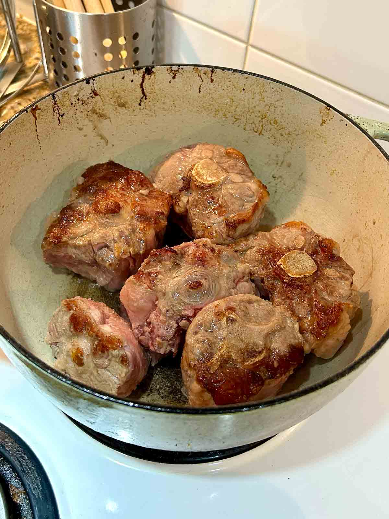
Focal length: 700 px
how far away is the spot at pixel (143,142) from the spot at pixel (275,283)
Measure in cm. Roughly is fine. 15 cm
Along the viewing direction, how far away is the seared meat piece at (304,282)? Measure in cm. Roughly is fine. 41 cm
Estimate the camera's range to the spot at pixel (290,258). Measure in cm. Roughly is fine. 42 cm
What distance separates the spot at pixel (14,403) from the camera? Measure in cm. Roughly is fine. 41 cm
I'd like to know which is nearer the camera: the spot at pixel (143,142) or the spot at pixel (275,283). the spot at pixel (275,283)
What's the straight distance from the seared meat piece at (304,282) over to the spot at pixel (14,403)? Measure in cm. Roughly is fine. 19 cm
